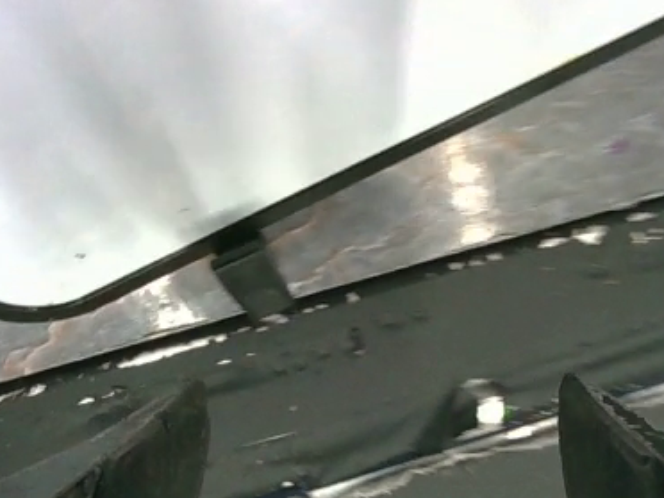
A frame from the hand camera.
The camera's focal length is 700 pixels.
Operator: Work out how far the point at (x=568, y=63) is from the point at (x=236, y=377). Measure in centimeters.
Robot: about 13.0 centimeters
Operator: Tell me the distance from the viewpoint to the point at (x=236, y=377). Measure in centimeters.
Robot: about 21.2 centimeters
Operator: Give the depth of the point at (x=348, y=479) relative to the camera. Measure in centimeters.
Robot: about 22.4 centimeters
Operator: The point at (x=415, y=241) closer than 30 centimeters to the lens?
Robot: yes
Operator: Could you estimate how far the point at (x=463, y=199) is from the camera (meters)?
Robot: about 0.203 meters
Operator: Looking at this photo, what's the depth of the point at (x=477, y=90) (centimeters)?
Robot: about 18.9 centimeters
